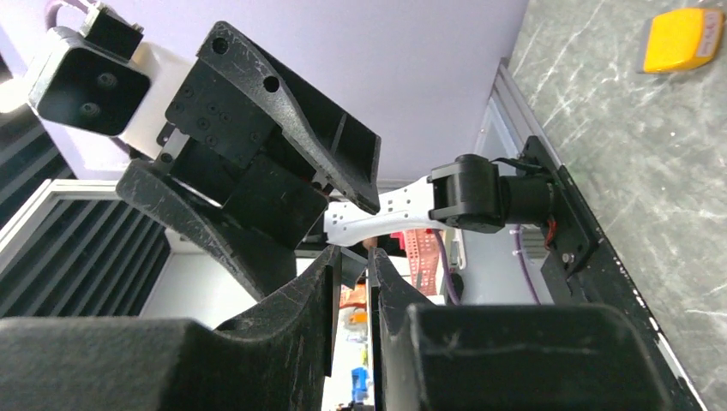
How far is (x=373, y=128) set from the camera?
0.76 m

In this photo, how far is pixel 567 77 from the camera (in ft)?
1.48

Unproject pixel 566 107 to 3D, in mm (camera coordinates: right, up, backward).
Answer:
(241, 118, -455)

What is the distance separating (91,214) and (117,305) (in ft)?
2.90

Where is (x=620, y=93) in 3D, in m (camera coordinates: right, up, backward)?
(0.244, 0.108, -0.360)

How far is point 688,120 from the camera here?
28.6 cm

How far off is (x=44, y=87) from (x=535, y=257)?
1.715ft

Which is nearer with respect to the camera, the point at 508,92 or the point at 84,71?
the point at 84,71

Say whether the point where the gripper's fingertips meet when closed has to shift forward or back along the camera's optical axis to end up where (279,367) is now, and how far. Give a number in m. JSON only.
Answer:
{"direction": "back", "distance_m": 0.096}

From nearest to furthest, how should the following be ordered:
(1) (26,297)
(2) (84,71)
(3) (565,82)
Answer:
(2) (84,71) < (3) (565,82) < (1) (26,297)

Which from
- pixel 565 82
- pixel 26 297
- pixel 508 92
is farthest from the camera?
pixel 26 297

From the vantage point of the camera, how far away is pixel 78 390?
29mm

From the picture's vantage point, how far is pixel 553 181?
0.46 metres

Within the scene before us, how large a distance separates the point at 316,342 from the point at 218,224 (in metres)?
0.12

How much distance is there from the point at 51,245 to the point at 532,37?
3648 millimetres

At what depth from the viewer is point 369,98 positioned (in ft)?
2.31

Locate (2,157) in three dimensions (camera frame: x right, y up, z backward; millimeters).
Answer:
(-2326, 289, -2328)

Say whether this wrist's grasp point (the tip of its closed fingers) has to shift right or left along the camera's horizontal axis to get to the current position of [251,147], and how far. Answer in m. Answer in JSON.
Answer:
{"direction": "left", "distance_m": 0.060}

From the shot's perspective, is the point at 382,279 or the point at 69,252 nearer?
the point at 382,279

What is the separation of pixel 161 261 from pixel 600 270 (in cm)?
443.7

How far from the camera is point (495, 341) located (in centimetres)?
3.3

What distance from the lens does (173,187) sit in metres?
0.20

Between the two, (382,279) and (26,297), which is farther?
(26,297)

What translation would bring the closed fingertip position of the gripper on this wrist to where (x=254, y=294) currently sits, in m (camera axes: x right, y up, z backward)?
(-0.045, -0.021, -0.012)

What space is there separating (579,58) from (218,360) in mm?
501

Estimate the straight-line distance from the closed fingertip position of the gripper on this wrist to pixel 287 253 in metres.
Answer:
0.08

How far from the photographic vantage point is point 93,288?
10.462ft
